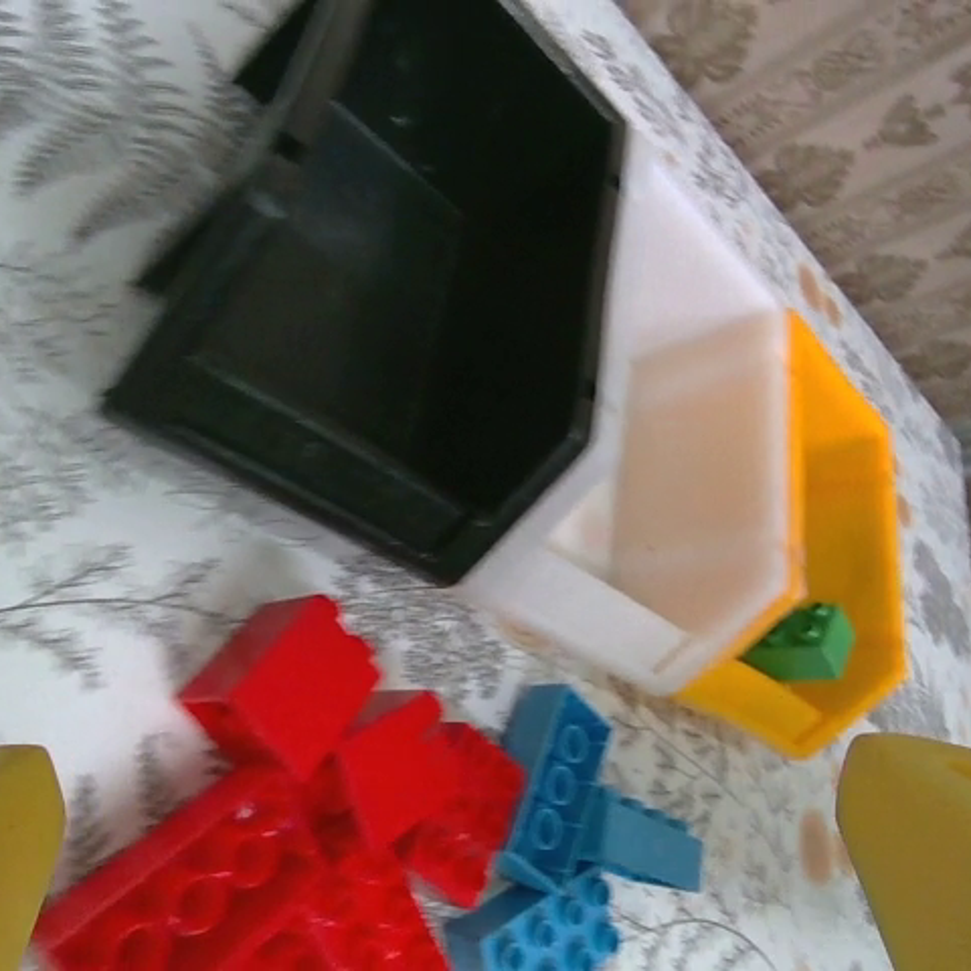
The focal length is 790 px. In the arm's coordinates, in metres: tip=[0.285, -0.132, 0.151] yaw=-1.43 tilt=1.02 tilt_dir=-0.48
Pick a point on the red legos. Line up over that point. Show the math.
Red legos: pixel (296, 812)
Spot straight below the gripper: (56, 761)
Gap right in the image ≈ 0.054 m
Gap up in the image ≈ -0.013 m
Image right, in the arm's axes = (cos(yaw), sin(yaw)) = (cos(-1.43), sin(-1.43)) = (0.140, -0.990)
Image up, in the arm's axes = (-sin(yaw), cos(yaw)) = (0.990, 0.140)
Move = gap right × image right + gap up × image up = 0.054 × (0.140, -0.990) + (-0.013) × (0.990, 0.140) = (-0.005, -0.055) m
Target = tip + move = (0.285, -0.132) + (-0.005, -0.055) = (0.280, -0.187) m
Length of the move = √((-0.005)² + (-0.055)²) = 0.055 m
Lined up to begin with (within 0.02 m)? 0.055 ≥ 0.02, so no
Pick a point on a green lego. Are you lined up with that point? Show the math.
Green lego: pixel (802, 644)
Spot straight below the gripper: (56, 761)
Gap right in the image ≈ 0.288 m
Gap up in the image ≈ 0.044 m
Image right, in the arm's axes = (cos(yaw), sin(yaw)) = (cos(-1.43), sin(-1.43)) = (0.140, -0.990)
Image up, in the arm's axes = (-sin(yaw), cos(yaw)) = (0.990, 0.140)
Move = gap right × image right + gap up × image up = 0.288 × (0.140, -0.990) + 0.044 × (0.990, 0.140) = (0.084, -0.279) m
Target = tip + move = (0.285, -0.132) + (0.084, -0.279) = (0.369, -0.411) m
Length of the move = √(0.084² + (-0.279)²) = 0.291 m
Lined up (within 0.02 m)? 0.291 ≥ 0.02, so no
